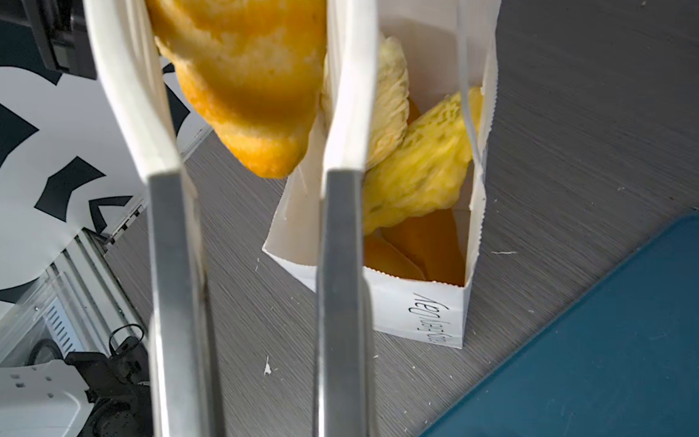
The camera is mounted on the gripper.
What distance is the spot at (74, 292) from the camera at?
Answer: It's about 586 mm away.
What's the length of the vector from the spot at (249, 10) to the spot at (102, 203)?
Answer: Roughly 655 mm in a straight line.
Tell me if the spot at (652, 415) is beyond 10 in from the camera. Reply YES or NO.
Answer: YES.
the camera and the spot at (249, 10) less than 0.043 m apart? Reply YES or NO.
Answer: NO.
